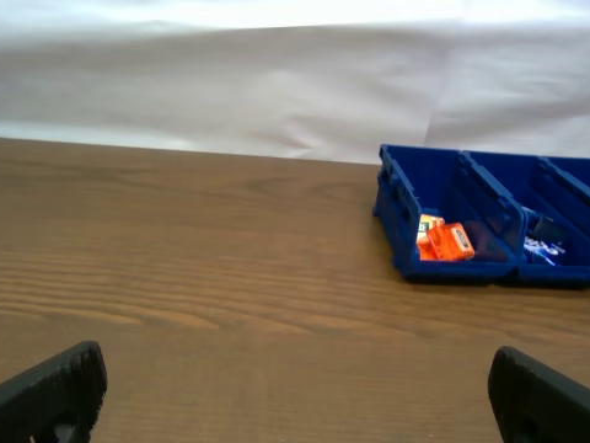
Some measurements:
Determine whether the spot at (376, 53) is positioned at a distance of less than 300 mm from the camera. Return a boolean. false
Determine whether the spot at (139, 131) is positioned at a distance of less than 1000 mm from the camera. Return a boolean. true
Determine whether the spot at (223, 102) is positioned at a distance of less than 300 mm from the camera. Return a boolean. false
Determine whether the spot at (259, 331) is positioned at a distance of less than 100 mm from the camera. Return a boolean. false
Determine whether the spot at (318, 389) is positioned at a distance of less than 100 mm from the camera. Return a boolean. false
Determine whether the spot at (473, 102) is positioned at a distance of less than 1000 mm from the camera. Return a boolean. true
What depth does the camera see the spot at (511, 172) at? 497 mm
